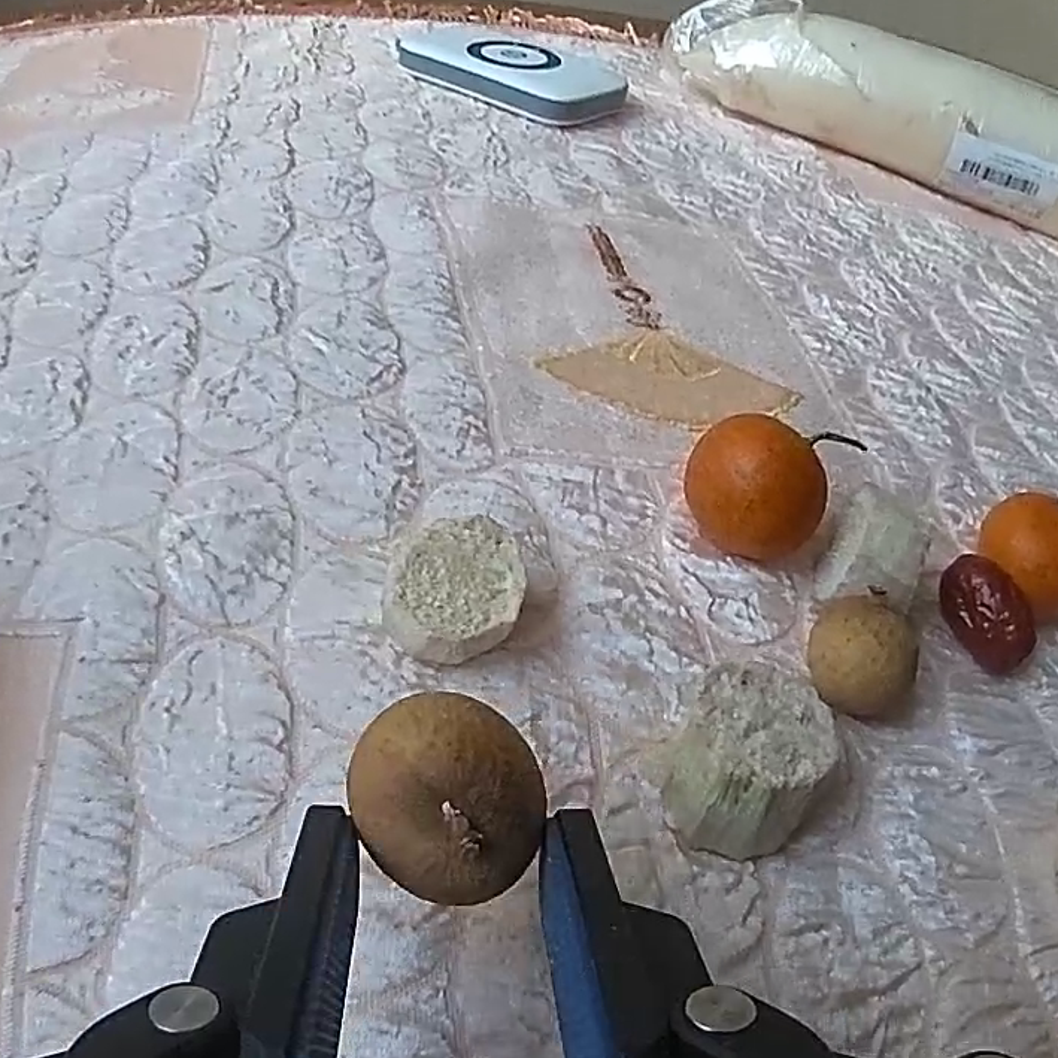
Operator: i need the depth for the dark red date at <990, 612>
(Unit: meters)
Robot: 0.184 meters
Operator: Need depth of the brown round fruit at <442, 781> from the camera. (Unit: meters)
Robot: 0.112 meters
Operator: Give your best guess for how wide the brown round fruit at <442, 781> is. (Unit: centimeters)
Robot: 2.8 centimeters
